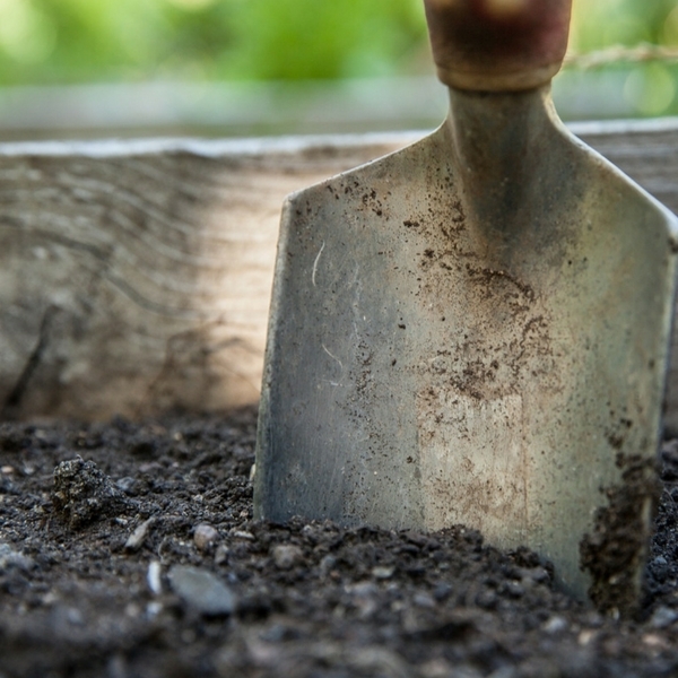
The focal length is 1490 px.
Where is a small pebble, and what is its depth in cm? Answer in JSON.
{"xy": [201, 590], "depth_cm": 29.8}
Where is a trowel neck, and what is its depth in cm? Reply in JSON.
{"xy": [497, 142], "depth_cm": 33.0}
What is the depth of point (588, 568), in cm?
32.0
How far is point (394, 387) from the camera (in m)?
0.351
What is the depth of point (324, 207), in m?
0.350
